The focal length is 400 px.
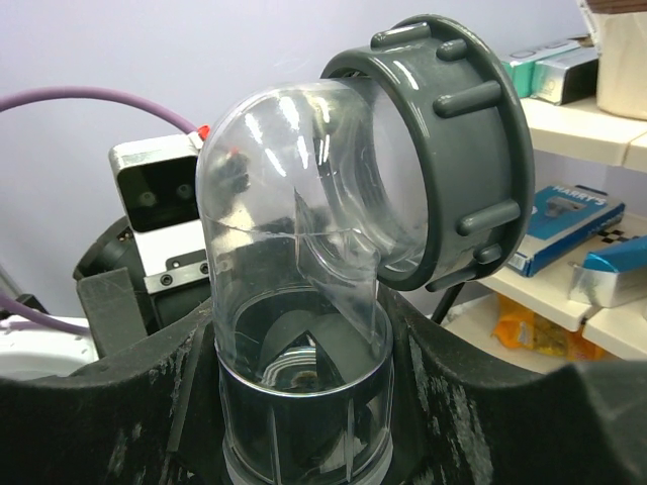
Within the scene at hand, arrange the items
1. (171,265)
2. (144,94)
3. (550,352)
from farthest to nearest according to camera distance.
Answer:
1. (550,352)
2. (144,94)
3. (171,265)

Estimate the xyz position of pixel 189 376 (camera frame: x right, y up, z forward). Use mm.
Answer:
(-32, -31, 92)

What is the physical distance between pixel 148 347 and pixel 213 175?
0.043 m

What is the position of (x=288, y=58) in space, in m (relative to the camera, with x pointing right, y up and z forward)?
(-0.050, 0.249, 0.526)

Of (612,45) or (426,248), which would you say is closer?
(426,248)

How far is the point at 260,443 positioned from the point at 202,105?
51.6 cm

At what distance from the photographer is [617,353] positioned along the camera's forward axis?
403mm

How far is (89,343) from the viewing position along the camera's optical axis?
1.149 feet

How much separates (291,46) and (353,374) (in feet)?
1.715

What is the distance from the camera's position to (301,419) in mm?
90

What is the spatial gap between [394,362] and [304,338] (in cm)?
3.6

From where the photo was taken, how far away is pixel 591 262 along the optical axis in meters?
0.431

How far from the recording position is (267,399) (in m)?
0.088

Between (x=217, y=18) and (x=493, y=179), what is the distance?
0.515m

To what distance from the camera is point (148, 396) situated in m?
0.071

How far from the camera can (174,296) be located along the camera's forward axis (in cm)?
20.6

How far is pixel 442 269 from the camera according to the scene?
85 millimetres

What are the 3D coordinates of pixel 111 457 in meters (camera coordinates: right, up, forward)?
(-0.034, -0.034, 0.062)

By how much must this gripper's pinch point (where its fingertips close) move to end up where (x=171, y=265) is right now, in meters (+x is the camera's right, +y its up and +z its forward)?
(-0.076, 0.009, 0.060)

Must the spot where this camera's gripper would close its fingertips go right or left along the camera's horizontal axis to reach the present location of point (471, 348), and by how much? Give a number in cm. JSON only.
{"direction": "right", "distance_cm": 3.9}

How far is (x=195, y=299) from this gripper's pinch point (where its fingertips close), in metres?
0.089

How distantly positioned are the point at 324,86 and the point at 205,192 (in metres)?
0.034

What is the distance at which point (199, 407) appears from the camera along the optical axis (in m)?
0.098

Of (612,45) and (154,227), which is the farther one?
(612,45)

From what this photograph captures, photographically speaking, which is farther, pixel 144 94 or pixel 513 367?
pixel 144 94

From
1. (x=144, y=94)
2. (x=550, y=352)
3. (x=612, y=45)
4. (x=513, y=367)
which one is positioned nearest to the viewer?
(x=513, y=367)

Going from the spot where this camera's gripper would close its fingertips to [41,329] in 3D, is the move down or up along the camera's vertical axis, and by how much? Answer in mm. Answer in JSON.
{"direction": "down", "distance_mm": 61}
